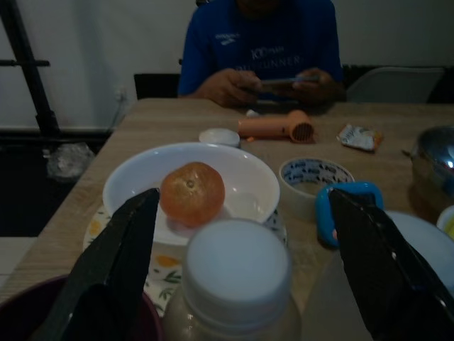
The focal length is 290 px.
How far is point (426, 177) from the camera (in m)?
0.30
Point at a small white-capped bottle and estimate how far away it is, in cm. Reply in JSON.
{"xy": [236, 280], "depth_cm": 9.3}
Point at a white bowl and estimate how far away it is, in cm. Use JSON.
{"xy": [245, 185], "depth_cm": 30.5}
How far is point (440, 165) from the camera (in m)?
0.28
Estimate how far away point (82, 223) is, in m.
0.31
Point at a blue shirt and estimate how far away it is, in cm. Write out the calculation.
Pixel: (258, 43)
Endpoints: (185, 48), (336, 35)
Size in pixels = sqrt((336 - 185)^2 + (48 - 35)^2) = 152 px
Physical size: about 41.8 cm
Distance = focal length * physical size / size in pixels = 290 * 41.8 / 152 = 79.8 cm
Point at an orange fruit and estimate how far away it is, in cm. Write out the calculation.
Pixel: (192, 194)
Endpoints: (161, 208), (223, 183)
Size in pixels = sqrt((223 - 161)^2 + (208 - 183)^2) = 67 px
Physical size: about 6.1 cm
Distance = focal length * physical size / size in pixels = 290 * 6.1 / 67 = 26.4 cm
